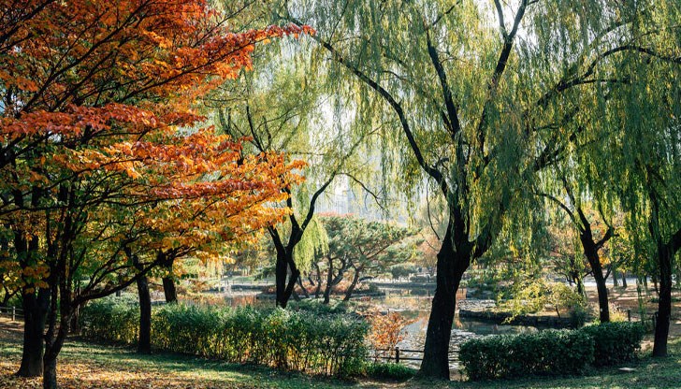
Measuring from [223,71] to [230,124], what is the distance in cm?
831

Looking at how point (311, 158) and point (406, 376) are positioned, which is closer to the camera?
point (406, 376)

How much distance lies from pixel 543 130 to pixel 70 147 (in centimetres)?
587

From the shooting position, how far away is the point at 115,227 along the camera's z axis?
658 centimetres

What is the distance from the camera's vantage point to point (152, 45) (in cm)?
498

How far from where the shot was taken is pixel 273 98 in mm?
13133

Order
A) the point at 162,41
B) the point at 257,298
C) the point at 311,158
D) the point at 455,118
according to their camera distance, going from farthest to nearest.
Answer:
the point at 257,298 > the point at 311,158 > the point at 455,118 > the point at 162,41

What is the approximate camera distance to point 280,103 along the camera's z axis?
13.2 metres

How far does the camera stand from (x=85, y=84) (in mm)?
5309

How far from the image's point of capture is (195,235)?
5.63m

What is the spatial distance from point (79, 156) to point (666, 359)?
36.5ft

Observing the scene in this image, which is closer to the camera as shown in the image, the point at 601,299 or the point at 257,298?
the point at 601,299

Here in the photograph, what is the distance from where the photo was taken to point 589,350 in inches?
374

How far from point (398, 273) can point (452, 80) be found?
37420mm

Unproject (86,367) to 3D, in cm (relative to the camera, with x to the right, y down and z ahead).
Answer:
(-442, 302, 890)

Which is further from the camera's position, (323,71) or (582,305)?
(582,305)

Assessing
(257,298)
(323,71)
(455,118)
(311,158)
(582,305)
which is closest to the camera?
(455,118)

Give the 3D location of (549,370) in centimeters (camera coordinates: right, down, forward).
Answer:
(382, 322, 934)

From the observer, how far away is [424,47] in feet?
26.1

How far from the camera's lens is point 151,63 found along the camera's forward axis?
5.34 meters

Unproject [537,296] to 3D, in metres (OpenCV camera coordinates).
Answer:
(6.37, 3.31, 16.53)

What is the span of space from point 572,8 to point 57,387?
339 inches

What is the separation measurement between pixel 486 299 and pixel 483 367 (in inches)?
1019
